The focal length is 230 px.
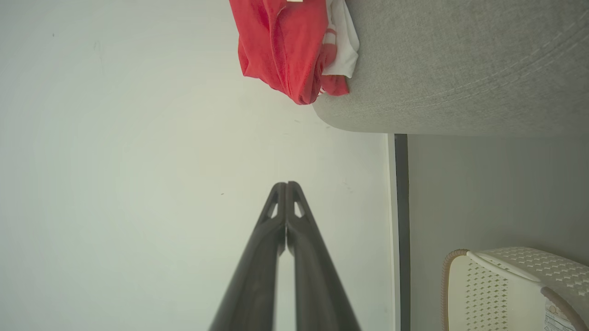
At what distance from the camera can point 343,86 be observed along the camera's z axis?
0.959ft

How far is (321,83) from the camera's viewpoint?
0.291 metres
